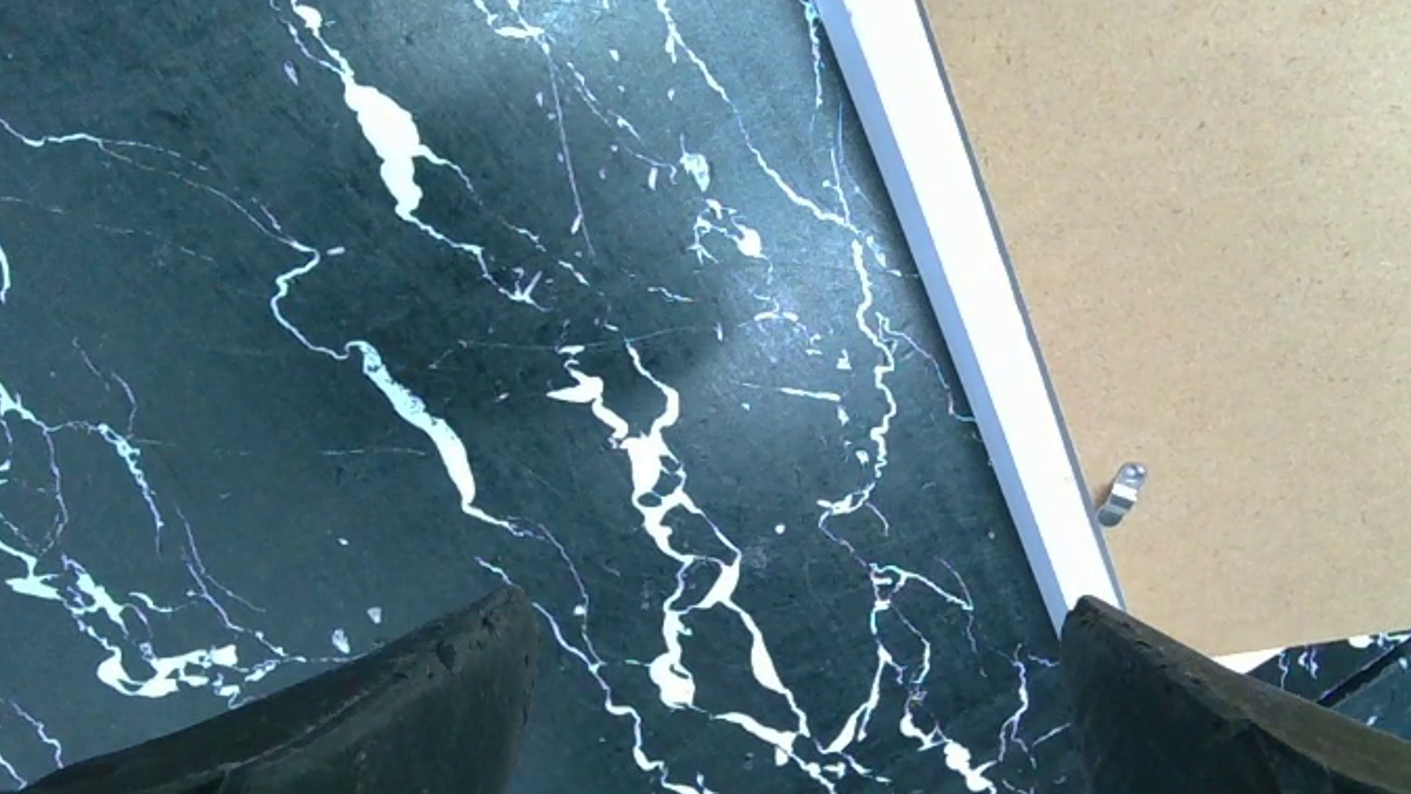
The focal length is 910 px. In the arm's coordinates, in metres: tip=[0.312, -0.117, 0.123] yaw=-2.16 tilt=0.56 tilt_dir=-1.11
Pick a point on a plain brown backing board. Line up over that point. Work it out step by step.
Plain brown backing board: at (1353, 195)
Going straight down, the gripper lands at: (682, 416)
Error right in the picture ≈ 0.150 m
Error up in the picture ≈ 0.060 m
Picture right, in the arm's axes = (cos(yaw), sin(yaw)) = (cos(-2.16), sin(-2.16)) = (-0.556, -0.831)
Picture up, in the arm's axes = (-sin(yaw), cos(yaw)) = (0.831, -0.556)
Move = error right × picture right + error up × picture up = 0.150 × (-0.556, -0.831) + 0.060 × (0.831, -0.556) = (-0.034, -0.158) m
Target = tip + move = (0.312, -0.117) + (-0.034, -0.158) = (0.278, -0.275) m
Length of the move = √((-0.034)² + (-0.158)²) = 0.162 m
Lined up before the move (within 0.02 m)? 0.162 ≥ 0.02, so no
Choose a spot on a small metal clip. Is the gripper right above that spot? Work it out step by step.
Small metal clip: at (1125, 489)
Going straight down, the gripper lands at: (682, 416)
Error right in the picture ≈ 0.130 m
Error up in the picture ≈ -0.029 m
Picture right, in the arm's axes = (cos(yaw), sin(yaw)) = (cos(-2.16), sin(-2.16)) = (-0.556, -0.831)
Picture up, in the arm's axes = (-sin(yaw), cos(yaw)) = (0.831, -0.556)
Move = error right × picture right + error up × picture up = 0.130 × (-0.556, -0.831) + (-0.029) × (0.831, -0.556) = (-0.096, -0.092) m
Target = tip + move = (0.312, -0.117) + (-0.096, -0.092) = (0.216, -0.209) m
Length of the move = √((-0.096)² + (-0.092)²) = 0.133 m
Lined up (within 0.02 m)? 0.133 ≥ 0.02, so no
